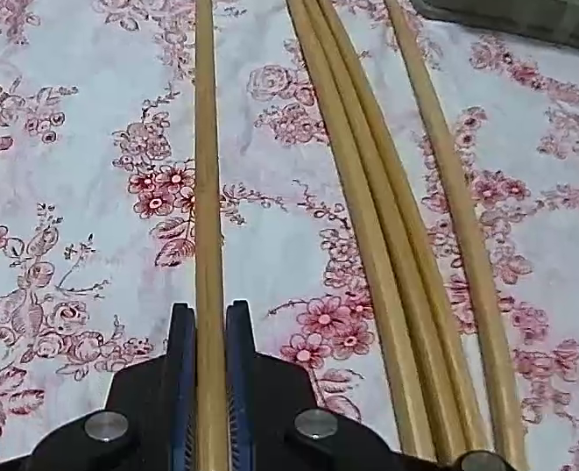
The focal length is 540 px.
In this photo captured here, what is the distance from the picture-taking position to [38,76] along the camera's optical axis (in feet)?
0.558

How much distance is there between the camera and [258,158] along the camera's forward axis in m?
0.167

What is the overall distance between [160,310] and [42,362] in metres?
0.033

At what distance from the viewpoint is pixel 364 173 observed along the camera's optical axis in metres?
0.169

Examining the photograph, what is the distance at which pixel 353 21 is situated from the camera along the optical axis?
0.719ft

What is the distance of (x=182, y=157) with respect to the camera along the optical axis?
162mm

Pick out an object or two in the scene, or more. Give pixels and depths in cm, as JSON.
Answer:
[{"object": "long wooden chopstick", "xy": [205, 159], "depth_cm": 15.9}, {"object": "cloth", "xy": [300, 236], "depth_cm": 15.4}]

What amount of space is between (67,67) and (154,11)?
0.048m

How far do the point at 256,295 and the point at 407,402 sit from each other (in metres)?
0.048

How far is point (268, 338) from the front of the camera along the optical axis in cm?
13.6

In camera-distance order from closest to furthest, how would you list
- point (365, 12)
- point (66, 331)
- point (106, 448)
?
point (106, 448) < point (66, 331) < point (365, 12)

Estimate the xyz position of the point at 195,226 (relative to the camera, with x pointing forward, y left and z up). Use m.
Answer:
(0.146, 0.026, 0.002)

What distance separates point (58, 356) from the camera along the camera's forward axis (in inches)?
4.77

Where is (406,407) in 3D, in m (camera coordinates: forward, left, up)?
(0.128, -0.030, -0.043)

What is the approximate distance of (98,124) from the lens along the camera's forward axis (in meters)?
0.163

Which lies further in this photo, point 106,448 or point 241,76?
point 241,76

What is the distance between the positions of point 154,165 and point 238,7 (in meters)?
0.093

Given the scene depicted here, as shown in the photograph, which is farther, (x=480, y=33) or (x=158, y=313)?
(x=480, y=33)
